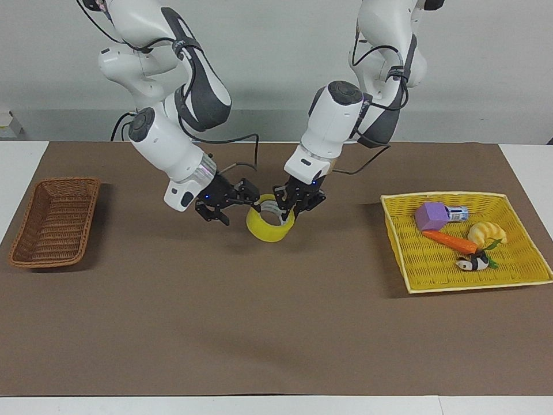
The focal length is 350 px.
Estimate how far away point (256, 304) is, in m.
0.90
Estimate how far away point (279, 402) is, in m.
0.77
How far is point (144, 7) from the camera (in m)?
0.69
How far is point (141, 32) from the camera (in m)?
0.71
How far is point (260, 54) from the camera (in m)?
1.66
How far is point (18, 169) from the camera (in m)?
1.15
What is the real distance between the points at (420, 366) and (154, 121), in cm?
78.8
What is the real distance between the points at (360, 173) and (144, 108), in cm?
76.1
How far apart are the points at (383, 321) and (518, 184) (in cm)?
69.4
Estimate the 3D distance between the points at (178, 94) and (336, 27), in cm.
116.5
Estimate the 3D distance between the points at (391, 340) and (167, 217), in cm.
68.7
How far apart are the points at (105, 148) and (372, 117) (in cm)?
90.3
